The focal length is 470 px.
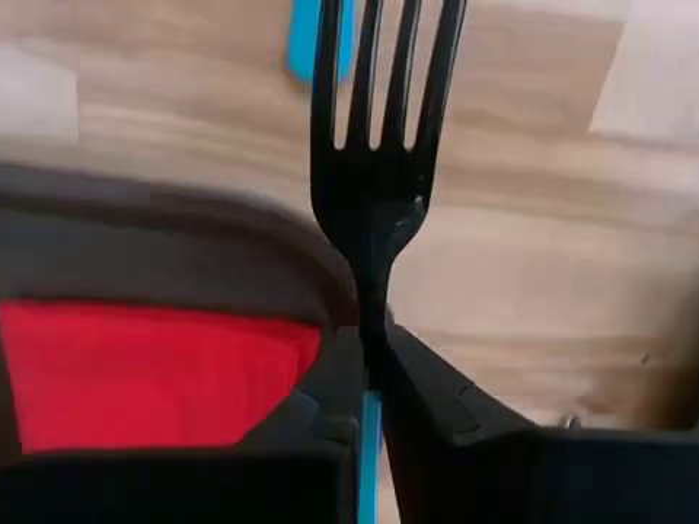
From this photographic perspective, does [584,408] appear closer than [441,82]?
No

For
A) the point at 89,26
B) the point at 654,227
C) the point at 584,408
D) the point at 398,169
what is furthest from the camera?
the point at 584,408

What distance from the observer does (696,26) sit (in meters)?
0.16

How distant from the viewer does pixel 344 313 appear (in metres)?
0.18

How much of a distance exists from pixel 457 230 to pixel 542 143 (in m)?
0.04

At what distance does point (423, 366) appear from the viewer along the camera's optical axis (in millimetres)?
81

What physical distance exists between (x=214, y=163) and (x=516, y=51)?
10.9 cm

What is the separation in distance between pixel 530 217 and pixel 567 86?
1.86 inches

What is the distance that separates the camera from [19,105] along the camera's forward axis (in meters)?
0.15

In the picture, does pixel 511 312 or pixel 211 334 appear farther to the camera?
pixel 511 312

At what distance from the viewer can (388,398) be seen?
8.5 cm

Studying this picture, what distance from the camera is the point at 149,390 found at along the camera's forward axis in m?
0.18

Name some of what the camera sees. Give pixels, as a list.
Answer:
- blue handle (369, 459)

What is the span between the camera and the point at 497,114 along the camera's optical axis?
0.17m

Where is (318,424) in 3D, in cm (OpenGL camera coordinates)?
(-0.4, -2.1, -6.1)

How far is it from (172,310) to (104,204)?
0.05 m

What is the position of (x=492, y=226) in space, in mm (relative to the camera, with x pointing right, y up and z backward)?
(54, 14, -183)

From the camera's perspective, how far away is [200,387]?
0.605 ft
